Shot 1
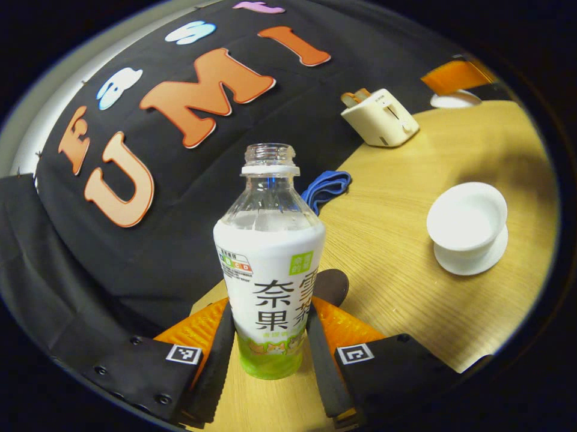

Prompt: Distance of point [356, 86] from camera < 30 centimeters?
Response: No.

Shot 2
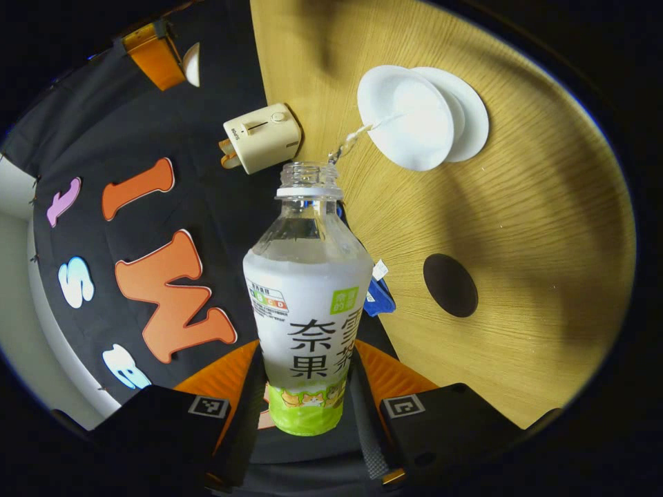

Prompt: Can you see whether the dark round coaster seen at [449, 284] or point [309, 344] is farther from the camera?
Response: The dark round coaster seen at [449, 284].

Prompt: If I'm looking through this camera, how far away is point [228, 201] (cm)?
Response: Around 55.9 centimeters.

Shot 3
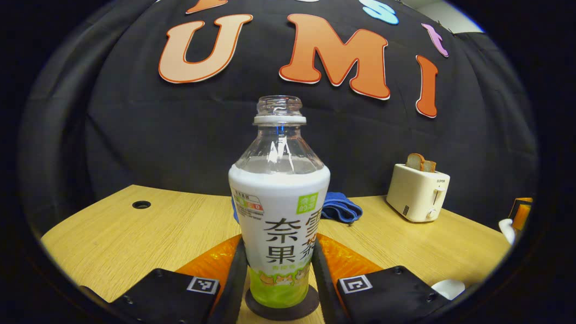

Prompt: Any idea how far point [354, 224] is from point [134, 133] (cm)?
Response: Around 67.8 centimeters.

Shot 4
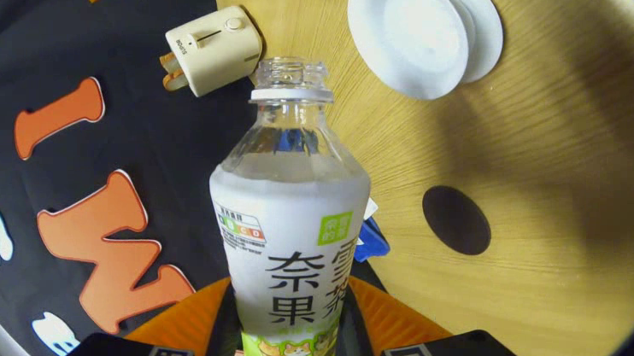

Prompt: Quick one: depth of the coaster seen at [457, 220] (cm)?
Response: Around 29.1 centimeters.

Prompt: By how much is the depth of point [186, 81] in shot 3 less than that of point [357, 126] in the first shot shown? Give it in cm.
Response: 12.4 centimeters.

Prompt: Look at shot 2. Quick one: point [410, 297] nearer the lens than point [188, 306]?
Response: Yes.

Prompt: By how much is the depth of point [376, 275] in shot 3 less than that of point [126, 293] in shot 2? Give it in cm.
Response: 35.3 centimeters.

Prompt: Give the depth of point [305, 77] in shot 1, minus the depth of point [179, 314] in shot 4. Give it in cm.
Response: 37.5 centimeters.

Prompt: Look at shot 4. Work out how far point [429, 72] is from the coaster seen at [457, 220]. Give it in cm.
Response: Around 21.0 centimeters.

